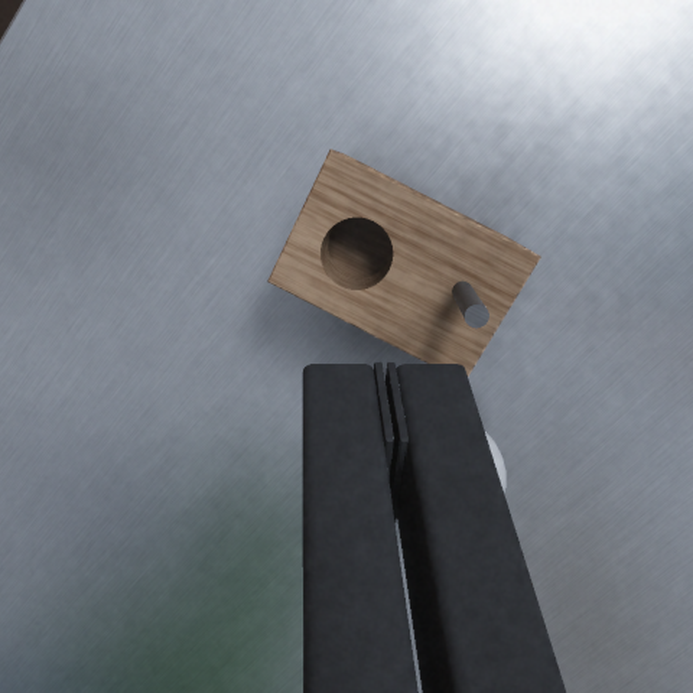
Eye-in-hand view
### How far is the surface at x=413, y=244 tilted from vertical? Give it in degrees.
Approx. 90°

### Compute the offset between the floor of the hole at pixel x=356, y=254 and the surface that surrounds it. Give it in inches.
Approx. 1 inch

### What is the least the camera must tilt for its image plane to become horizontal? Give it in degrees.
Approx. 16°

